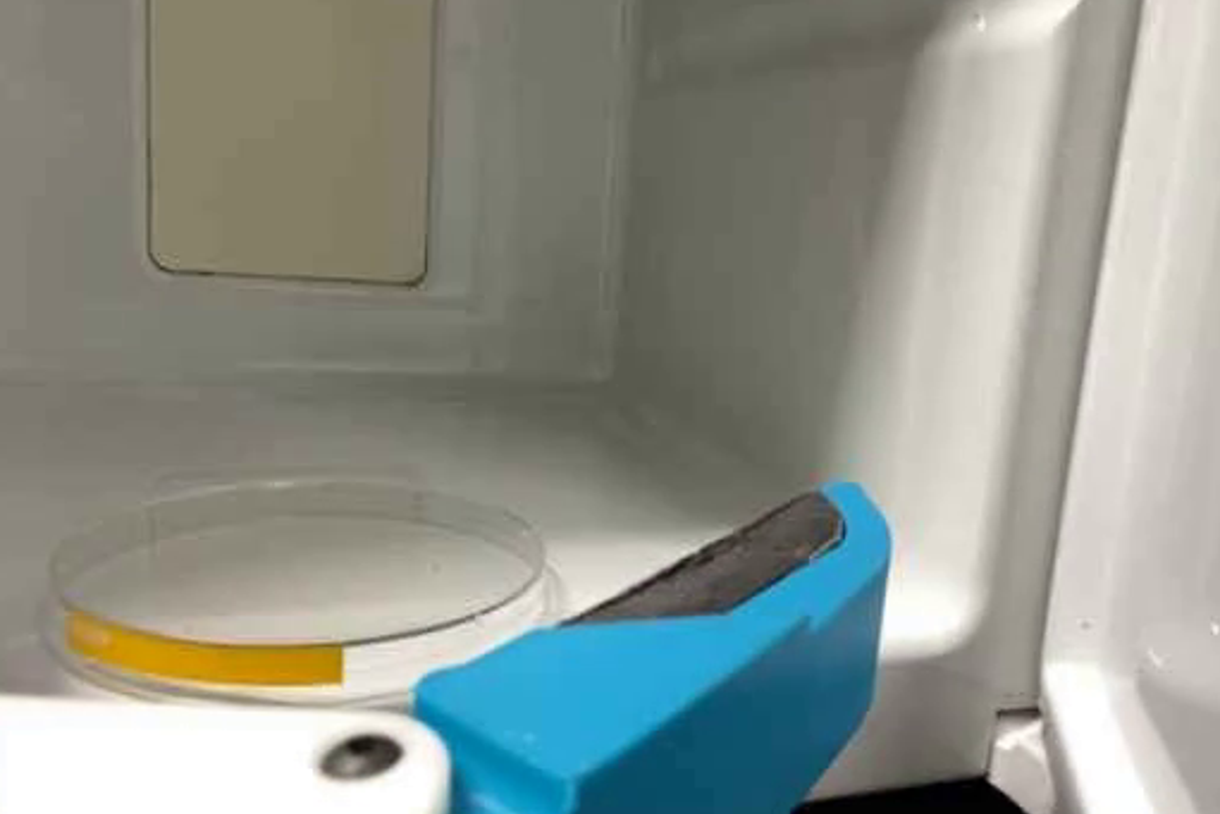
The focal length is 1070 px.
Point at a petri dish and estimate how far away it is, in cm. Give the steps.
Location: (299, 590)
Opposite edges: (52, 581), (556, 600)
Span in the image = √((556 - 52)² + (600 - 581)²) = 504 px
Real span ≈ 9.9 cm
Depth = focal length × real span / span in the image = 1070 × 9.9 / 504 = 21.0 cm
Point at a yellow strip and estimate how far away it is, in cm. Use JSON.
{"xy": [134, 650], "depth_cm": 17.9}
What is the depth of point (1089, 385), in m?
0.19
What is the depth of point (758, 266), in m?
0.34
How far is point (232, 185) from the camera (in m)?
0.40
